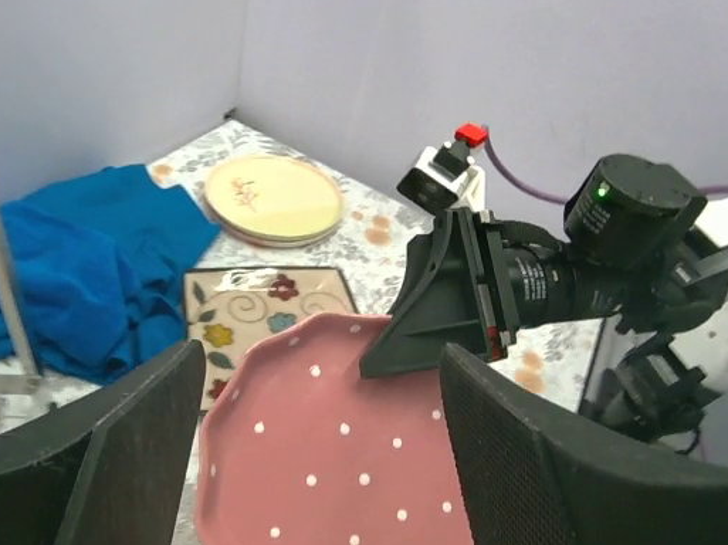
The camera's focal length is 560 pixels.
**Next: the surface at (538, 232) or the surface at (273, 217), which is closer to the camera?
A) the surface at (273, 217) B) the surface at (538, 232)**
B)

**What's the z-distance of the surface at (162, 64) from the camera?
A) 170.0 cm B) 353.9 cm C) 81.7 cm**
C)

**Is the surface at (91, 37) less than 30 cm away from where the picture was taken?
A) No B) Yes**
A)

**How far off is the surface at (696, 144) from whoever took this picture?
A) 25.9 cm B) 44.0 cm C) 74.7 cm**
C)

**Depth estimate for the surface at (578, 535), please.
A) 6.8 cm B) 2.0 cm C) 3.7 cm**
A)

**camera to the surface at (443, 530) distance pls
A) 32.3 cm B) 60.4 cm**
A)

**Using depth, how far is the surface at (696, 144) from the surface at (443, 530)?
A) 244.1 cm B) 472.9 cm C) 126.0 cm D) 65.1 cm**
D)

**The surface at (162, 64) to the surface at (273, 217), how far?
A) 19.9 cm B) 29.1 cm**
B)

